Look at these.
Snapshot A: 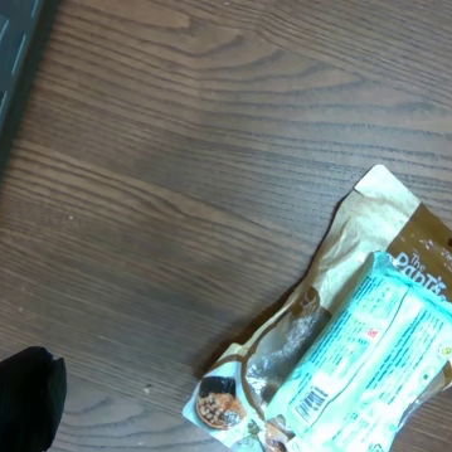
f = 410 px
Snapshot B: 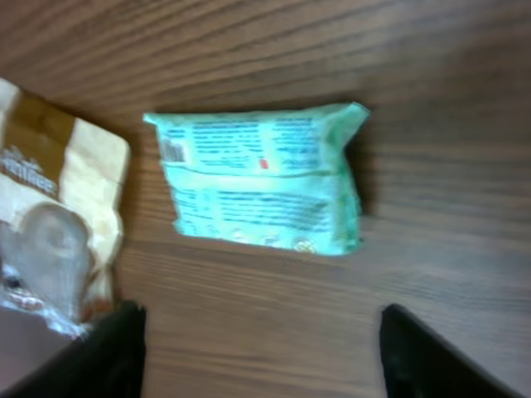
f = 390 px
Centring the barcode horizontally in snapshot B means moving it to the right.
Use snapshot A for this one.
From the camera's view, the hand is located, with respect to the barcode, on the left.
